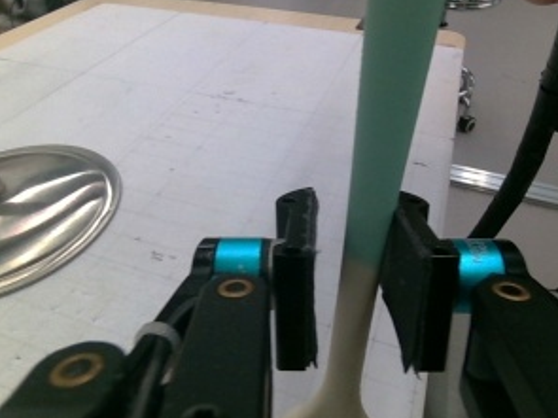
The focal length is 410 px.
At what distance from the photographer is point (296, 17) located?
54.5cm

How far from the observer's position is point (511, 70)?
69.63 inches

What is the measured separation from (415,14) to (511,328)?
0.170 ft

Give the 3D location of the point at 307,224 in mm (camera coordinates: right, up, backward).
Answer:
(6, -3, -86)

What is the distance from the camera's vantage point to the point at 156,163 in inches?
12.56

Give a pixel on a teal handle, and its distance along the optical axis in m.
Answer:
[386,99], 0.076 m

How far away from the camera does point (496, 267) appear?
7.7cm

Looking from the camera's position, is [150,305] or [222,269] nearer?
[222,269]

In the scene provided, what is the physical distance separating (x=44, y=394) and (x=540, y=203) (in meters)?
1.382

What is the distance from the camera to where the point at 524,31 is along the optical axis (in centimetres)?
210.5

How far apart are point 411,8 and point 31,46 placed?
54.6 cm

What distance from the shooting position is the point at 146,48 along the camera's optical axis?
18.75 inches

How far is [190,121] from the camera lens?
359mm

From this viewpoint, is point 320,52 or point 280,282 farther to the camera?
point 320,52

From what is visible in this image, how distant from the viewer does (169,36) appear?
500 mm

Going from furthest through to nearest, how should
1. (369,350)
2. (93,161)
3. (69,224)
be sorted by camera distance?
(93,161) → (69,224) → (369,350)

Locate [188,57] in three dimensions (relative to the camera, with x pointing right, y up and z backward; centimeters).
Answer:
(-9.9, 16.6, -45.4)

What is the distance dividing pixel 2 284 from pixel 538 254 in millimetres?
1154
